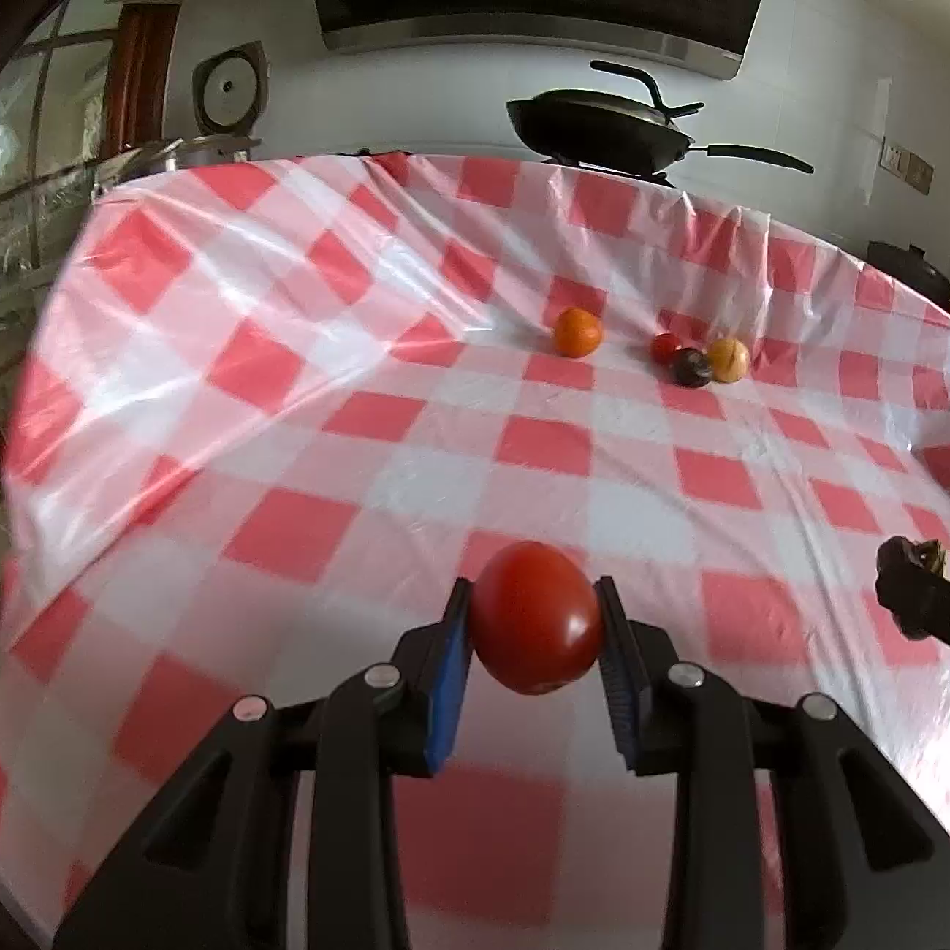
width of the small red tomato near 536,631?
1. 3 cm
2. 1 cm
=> 1
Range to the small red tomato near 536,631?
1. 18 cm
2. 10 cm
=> 2
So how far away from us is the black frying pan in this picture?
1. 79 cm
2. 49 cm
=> 2
